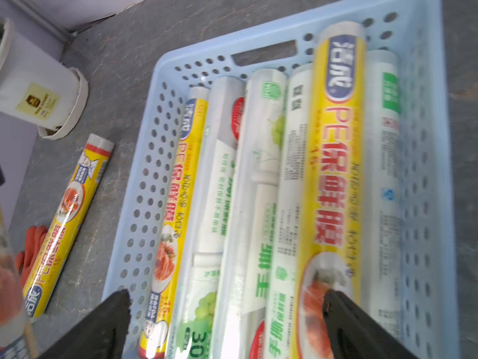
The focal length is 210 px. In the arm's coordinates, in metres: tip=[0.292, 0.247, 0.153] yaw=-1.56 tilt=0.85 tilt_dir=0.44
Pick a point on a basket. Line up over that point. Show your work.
Basket: at (403, 24)
Spot straight below the gripper: (275, 282)
Offset right in the picture ≈ 0.116 m
Offset up in the picture ≈ 0.182 m
Picture right, in the arm's axes = (cos(yaw), sin(yaw)) = (cos(-1.56), sin(-1.56)) = (0.011, -1.000)
Picture up, in the arm's axes = (-sin(yaw), cos(yaw)) = (1.000, 0.011)
Move = offset right · picture right + offset up · picture up = 0.116 · (0.011, -1.000) + 0.182 · (1.000, 0.011) = (0.183, -0.114) m
New position = tip + move = (0.292, 0.247) + (0.183, -0.114) = (0.475, 0.133) m
Length of the move = √(0.183² + (-0.114)²) = 0.216 m
Lined up already (within 0.02 m)? 0.216 ≥ 0.02, so no
